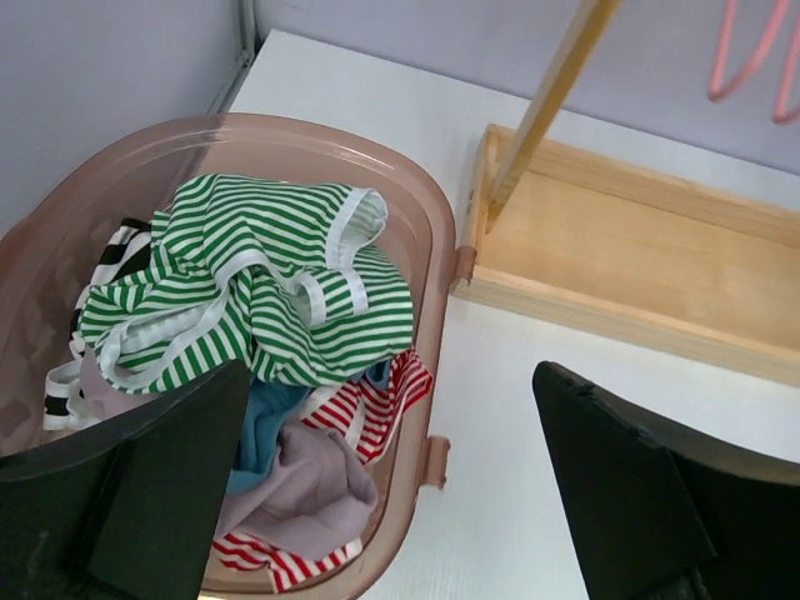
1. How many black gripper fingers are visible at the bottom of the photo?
Two
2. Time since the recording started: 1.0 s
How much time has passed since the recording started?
1.0 s
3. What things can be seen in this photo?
A translucent pinkish tub of striped and plain clothes, a wooden stand with a tray-like base, pink hanging loops, a white surface and two black gripper fingers.
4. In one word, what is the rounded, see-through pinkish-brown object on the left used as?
Container
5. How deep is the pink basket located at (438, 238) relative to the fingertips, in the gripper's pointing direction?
27 cm.
